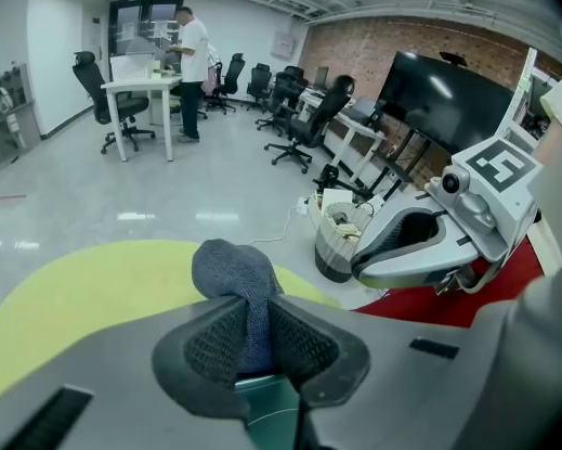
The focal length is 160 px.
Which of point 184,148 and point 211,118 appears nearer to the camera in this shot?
point 184,148

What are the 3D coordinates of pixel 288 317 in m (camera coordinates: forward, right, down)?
(0.087, 0.005, 0.052)

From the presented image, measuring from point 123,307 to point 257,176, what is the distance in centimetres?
166.2

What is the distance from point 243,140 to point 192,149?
800 mm

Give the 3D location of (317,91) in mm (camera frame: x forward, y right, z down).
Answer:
(2389, 724, -2305)

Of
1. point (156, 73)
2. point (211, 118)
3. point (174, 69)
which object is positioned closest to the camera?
point (156, 73)

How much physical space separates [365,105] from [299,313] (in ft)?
8.768

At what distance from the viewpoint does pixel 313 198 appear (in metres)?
1.498

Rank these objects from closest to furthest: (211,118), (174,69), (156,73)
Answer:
(156,73), (174,69), (211,118)

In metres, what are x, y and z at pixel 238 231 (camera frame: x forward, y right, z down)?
(1.148, -0.301, 0.048)

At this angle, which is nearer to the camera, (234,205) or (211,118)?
(234,205)

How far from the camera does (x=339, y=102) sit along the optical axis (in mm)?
1395

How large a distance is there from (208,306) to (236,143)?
233.8 cm

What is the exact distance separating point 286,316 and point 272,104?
3.063 metres

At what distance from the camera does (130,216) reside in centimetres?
87.3

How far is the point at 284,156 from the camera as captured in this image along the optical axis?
6.558ft

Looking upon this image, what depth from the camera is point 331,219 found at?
1.074m

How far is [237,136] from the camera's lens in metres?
2.222

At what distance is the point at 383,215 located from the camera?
0.529ft

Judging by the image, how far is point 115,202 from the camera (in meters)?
0.873

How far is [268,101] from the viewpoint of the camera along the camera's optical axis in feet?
8.096

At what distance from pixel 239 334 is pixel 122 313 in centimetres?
15.5

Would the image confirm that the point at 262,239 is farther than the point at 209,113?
No
